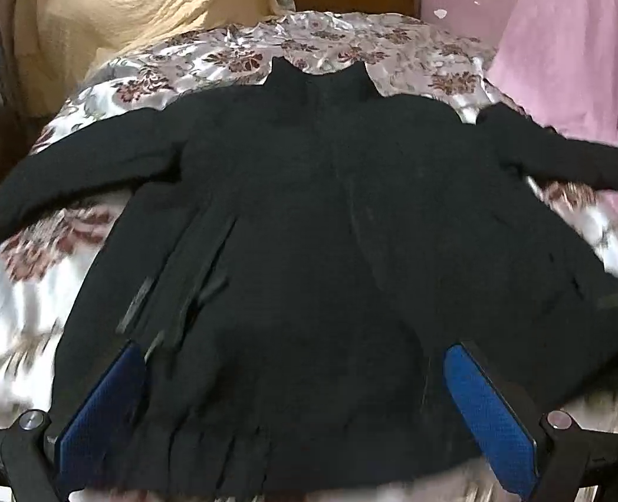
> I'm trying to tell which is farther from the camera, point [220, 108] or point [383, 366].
Looks like point [220, 108].
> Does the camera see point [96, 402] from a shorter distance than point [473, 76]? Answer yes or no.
yes
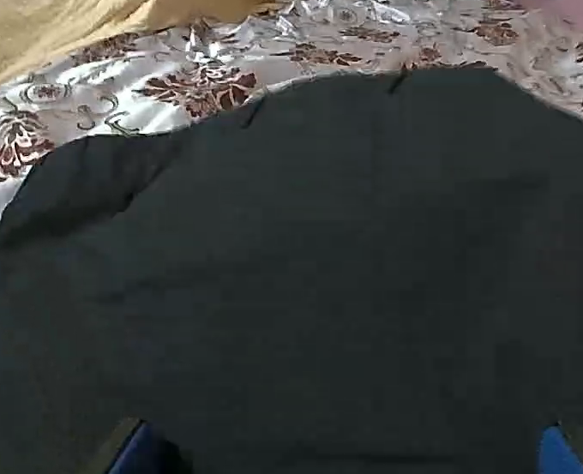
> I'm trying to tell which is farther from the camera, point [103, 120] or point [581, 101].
Looks like point [581, 101].
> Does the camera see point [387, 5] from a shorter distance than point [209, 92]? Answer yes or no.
no
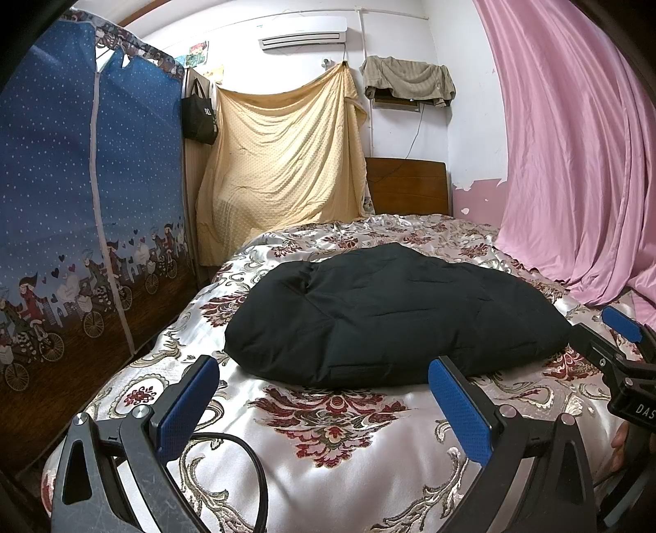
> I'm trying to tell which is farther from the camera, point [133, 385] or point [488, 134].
Looks like point [488, 134].
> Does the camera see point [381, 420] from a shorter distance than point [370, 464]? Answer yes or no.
no
